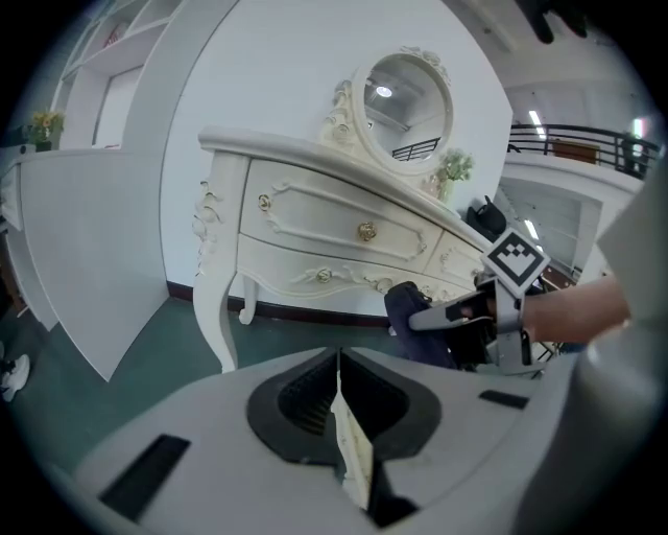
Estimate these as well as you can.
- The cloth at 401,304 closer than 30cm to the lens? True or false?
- true
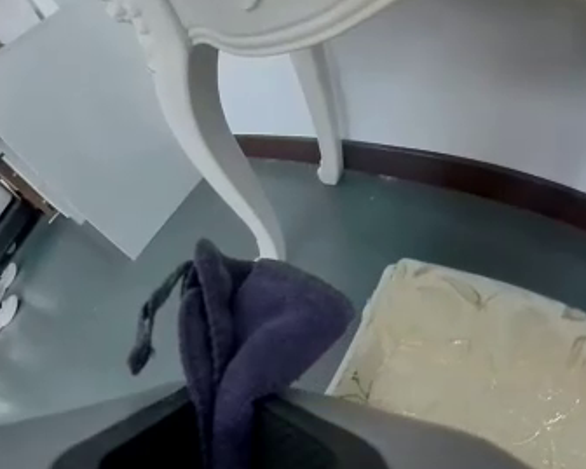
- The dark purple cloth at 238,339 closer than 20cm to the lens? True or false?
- true
